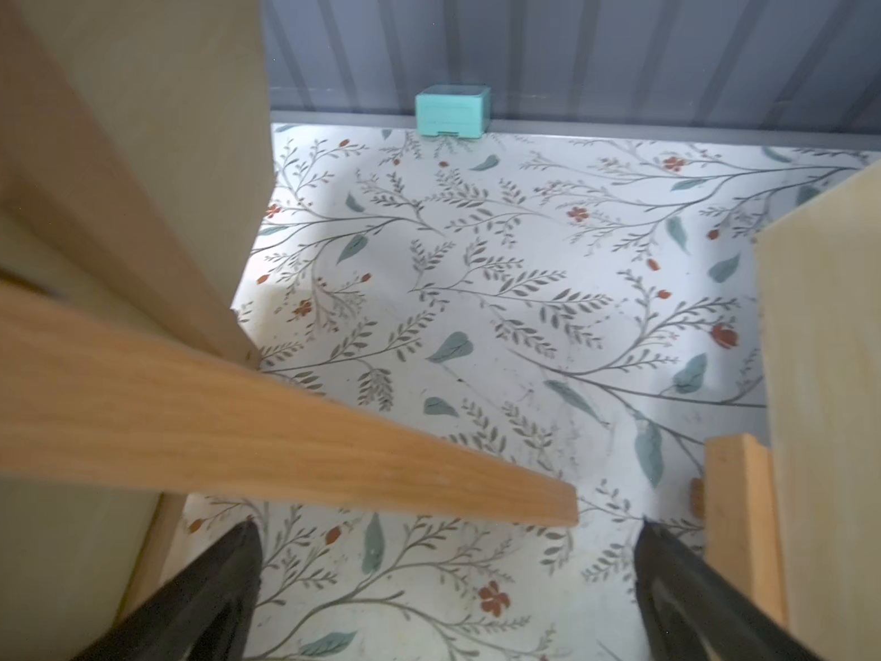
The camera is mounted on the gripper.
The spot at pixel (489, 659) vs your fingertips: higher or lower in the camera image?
lower
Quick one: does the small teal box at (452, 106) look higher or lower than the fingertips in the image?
higher
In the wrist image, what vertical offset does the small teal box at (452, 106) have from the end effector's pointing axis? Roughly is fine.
up by 4 in
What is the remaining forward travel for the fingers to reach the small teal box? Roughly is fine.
12 in
